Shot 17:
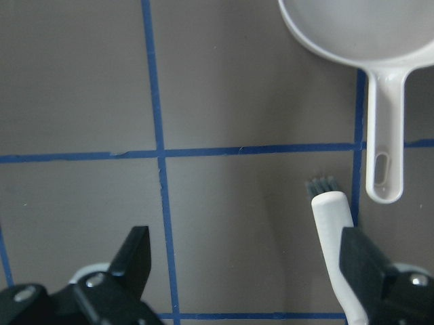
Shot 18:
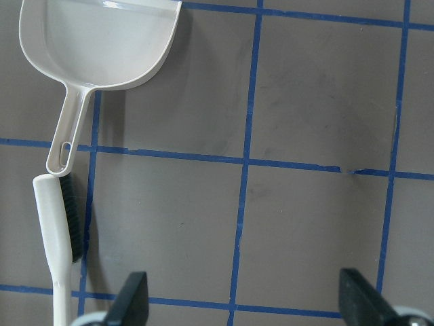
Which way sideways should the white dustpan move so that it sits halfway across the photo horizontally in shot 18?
right
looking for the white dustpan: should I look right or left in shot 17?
right
